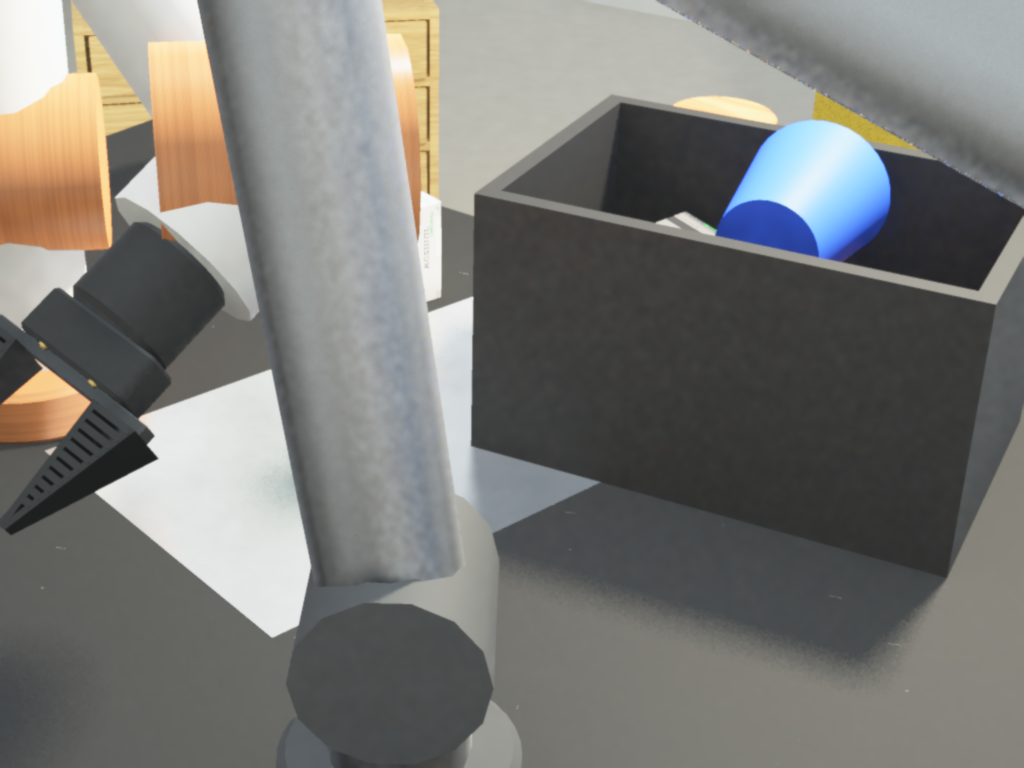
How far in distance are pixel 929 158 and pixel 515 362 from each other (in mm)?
287

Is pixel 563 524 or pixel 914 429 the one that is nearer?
pixel 914 429

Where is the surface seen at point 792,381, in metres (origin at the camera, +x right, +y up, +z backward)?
(0.155, 0.001, -0.933)

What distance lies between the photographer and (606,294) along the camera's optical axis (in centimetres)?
96.3

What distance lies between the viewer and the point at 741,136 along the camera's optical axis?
3.578 ft

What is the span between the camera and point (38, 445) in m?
1.04

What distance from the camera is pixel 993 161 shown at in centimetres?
46.0

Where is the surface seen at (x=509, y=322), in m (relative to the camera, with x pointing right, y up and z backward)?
(-0.001, 0.037, -1.002)

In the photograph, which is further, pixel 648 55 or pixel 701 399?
pixel 648 55

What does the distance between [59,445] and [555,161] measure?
0.41m

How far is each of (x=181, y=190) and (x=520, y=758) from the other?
0.29 m

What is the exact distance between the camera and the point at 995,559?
3.152ft

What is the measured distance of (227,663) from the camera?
862 millimetres

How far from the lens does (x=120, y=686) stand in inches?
33.21

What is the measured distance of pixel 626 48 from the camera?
186.61 inches

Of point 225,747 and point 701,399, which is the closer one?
point 225,747

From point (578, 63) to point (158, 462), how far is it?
146.46 inches
